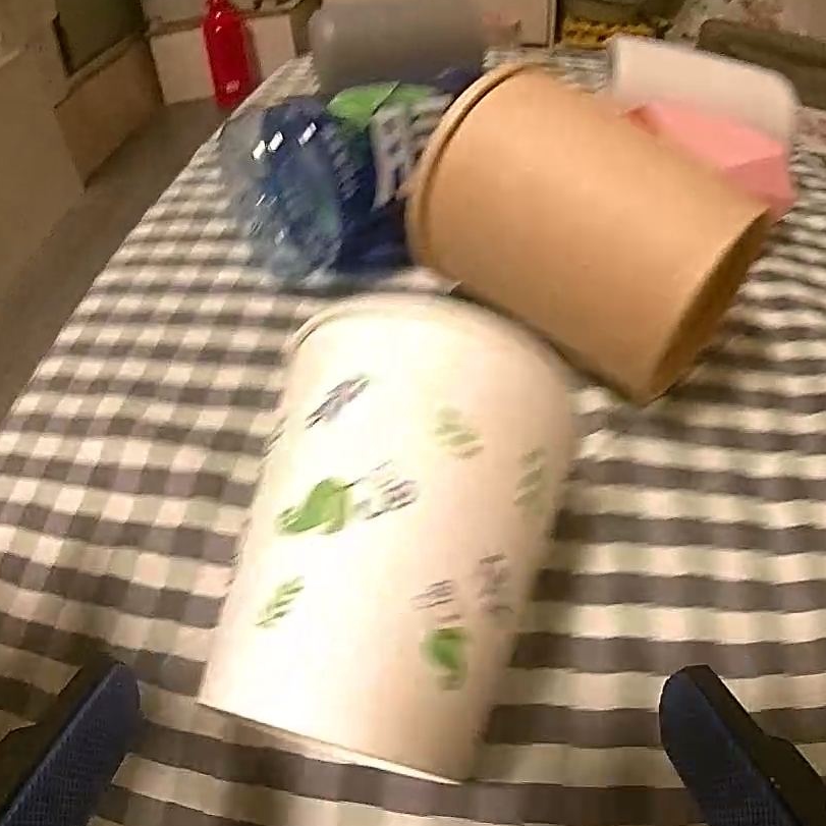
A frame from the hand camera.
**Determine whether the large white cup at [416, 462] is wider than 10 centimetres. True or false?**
False.

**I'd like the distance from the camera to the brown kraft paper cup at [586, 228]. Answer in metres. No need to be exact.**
Estimated at 0.15 metres.

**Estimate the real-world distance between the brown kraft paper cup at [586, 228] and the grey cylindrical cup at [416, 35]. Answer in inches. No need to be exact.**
Approximately 10 inches.

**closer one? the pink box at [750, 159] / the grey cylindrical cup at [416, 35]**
The pink box is closer.

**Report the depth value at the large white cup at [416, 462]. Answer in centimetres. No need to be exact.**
11 centimetres from the camera.

